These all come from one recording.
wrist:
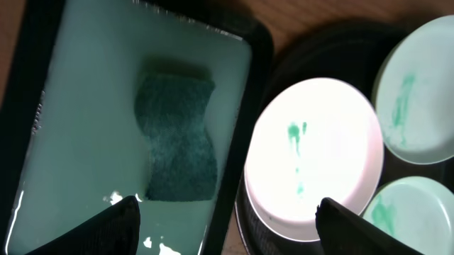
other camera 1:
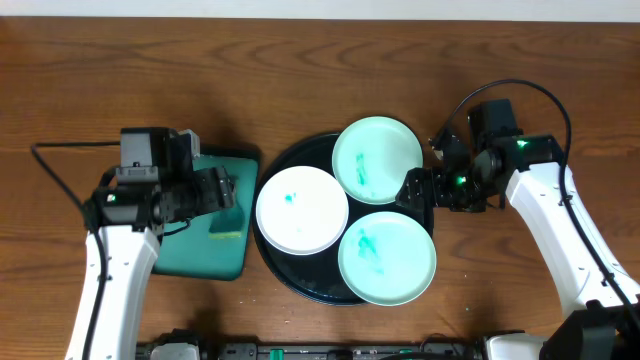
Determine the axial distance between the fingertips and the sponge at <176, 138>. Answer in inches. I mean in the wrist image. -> approximately 4.3 inches
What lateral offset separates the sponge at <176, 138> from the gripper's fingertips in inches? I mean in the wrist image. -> left by 1.8 inches
